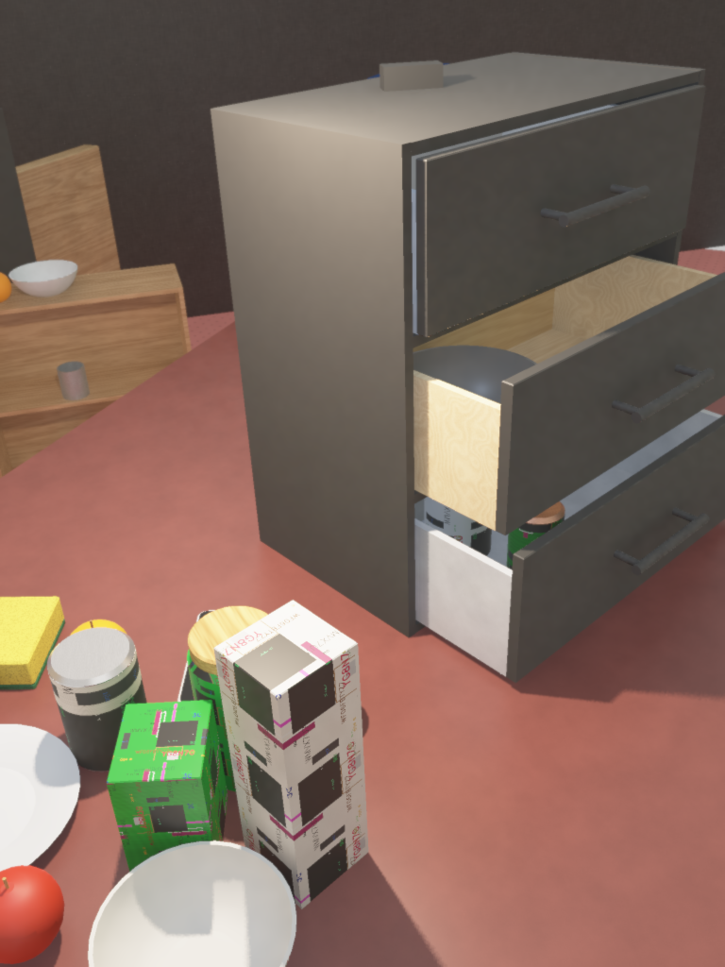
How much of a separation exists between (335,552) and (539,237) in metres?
0.388

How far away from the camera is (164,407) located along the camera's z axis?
144.5 cm

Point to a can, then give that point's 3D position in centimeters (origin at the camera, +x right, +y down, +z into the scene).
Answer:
(94, 691), at (-22.3, 17.3, 77.9)

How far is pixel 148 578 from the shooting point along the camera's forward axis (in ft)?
3.523

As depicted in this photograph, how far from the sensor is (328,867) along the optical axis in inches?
28.20

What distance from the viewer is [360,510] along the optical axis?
37.22 inches

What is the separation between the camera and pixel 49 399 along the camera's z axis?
2311 millimetres

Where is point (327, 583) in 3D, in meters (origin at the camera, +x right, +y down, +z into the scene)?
(-0.040, 0.112, 1.050)

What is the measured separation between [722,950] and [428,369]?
0.603m

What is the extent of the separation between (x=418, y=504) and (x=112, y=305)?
5.025 feet

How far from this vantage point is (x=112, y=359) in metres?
2.457

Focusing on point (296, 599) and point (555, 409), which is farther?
point (296, 599)

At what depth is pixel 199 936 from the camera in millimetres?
691

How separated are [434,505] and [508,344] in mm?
262

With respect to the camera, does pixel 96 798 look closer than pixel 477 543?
Yes

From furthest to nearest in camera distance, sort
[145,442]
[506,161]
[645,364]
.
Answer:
[145,442], [645,364], [506,161]

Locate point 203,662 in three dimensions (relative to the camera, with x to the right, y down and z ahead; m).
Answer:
(-0.125, 0.140, 0.735)

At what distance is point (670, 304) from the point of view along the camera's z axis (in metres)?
0.878
